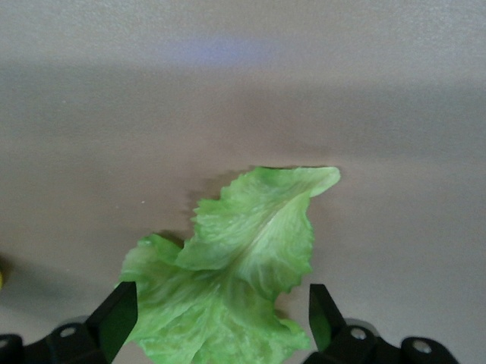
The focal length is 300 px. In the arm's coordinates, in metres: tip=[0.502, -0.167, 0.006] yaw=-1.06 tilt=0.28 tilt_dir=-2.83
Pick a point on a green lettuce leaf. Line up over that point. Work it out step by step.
Green lettuce leaf: at (208, 292)
Where the gripper would land: (225, 290)
Offset right in the picture ≈ -0.008 m
Offset up in the picture ≈ 0.001 m
Picture right, in the arm's axes = (cos(yaw), sin(yaw)) = (cos(-1.06), sin(-1.06)) = (0.489, -0.872)
Picture up, in the arm's axes = (-sin(yaw), cos(yaw)) = (0.872, 0.489)
Move = offset right × picture right + offset up × picture up = -0.008 × (0.489, -0.872) + 0.001 × (0.872, 0.489) = (-0.003, 0.007) m
New position = tip + move = (0.502, -0.167) + (-0.003, 0.007) = (0.499, -0.160) m
Length of the move = √((-0.003)² + 0.007²) = 0.008 m
Already lined up (within 0.02 m)? 0.008 < 0.02, so yes
